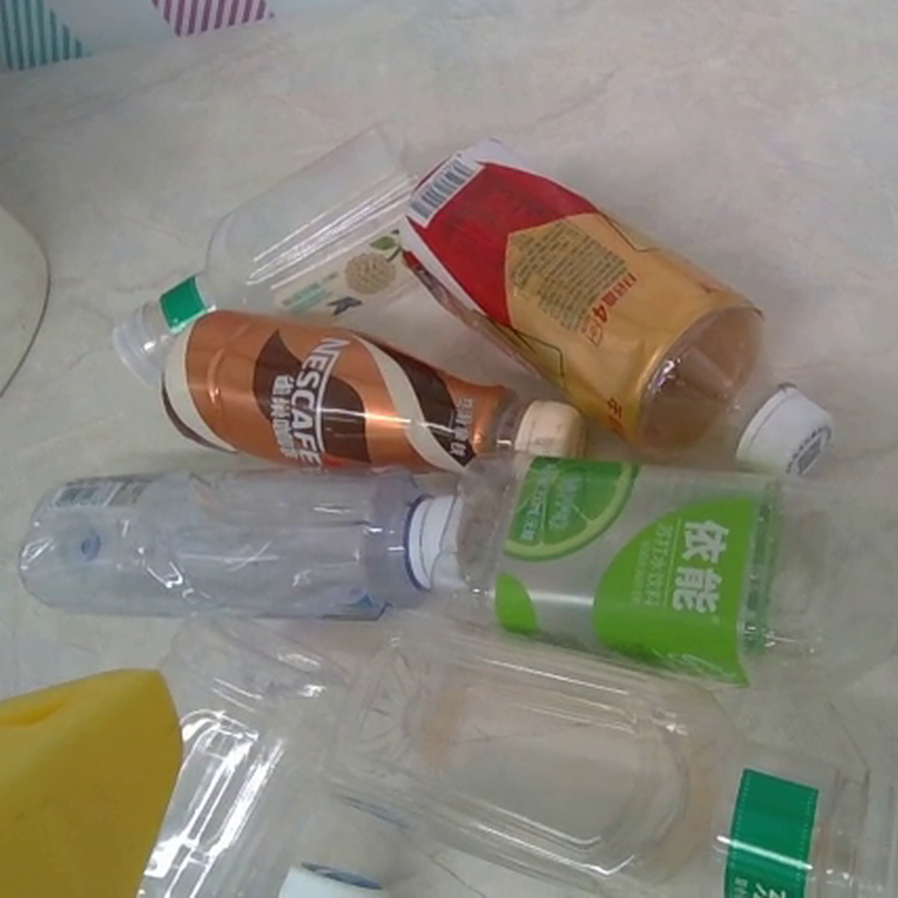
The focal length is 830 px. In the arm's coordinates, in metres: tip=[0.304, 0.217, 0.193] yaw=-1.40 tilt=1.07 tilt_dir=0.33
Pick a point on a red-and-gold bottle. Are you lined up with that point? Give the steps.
Red-and-gold bottle: at (582, 298)
Spot straight below the gripper: (733, 832)
Gap right in the image ≈ -0.031 m
Gap up in the image ≈ 0.158 m
Image right, in the arm's axes = (cos(yaw), sin(yaw)) = (cos(-1.40), sin(-1.40)) = (0.170, -0.985)
Image up, in the arm's axes = (-sin(yaw), cos(yaw)) = (0.985, 0.170)
Move = gap right × image right + gap up × image up = -0.031 × (0.170, -0.985) + 0.158 × (0.985, 0.170) = (0.150, 0.057) m
Target = tip + move = (0.304, 0.217) + (0.150, 0.057) = (0.454, 0.274) m
Distance to move = √(0.150² + 0.057²) = 0.160 m
Lined up (within 0.02 m)? 0.160 ≥ 0.02, so no
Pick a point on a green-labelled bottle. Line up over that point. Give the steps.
Green-labelled bottle: at (643, 563)
Spot straight below the gripper: (733, 832)
Gap right in the image ≈ -0.016 m
Gap up in the image ≈ 0.067 m
Image right, in the arm's axes = (cos(yaw), sin(yaw)) = (cos(-1.40), sin(-1.40)) = (0.170, -0.985)
Image up, in the arm's axes = (-sin(yaw), cos(yaw)) = (0.985, 0.170)
Move = gap right × image right + gap up × image up = -0.016 × (0.170, -0.985) + 0.067 × (0.985, 0.170) = (0.063, 0.027) m
Target = tip + move = (0.304, 0.217) + (0.063, 0.027) = (0.367, 0.244) m
Distance to move = √(0.063² + 0.027²) = 0.069 m
Lined up already (within 0.02 m)? 0.069 ≥ 0.02, so no
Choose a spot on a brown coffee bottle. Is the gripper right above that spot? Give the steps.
Brown coffee bottle: at (330, 395)
Spot straight below the gripper: (733, 832)
Gap right in the image ≈ -0.129 m
Gap up in the image ≈ 0.146 m
Image right, in the arm's axes = (cos(yaw), sin(yaw)) = (cos(-1.40), sin(-1.40)) = (0.170, -0.985)
Image up, in the arm's axes = (-sin(yaw), cos(yaw)) = (0.985, 0.170)
Move = gap right × image right + gap up × image up = -0.129 × (0.170, -0.985) + 0.146 × (0.985, 0.170) = (0.122, 0.152) m
Target = tip + move = (0.304, 0.217) + (0.122, 0.152) = (0.426, 0.369) m
Distance to move = √(0.122² + 0.152²) = 0.195 m
Lined up (within 0.02 m)? 0.195 ≥ 0.02, so no
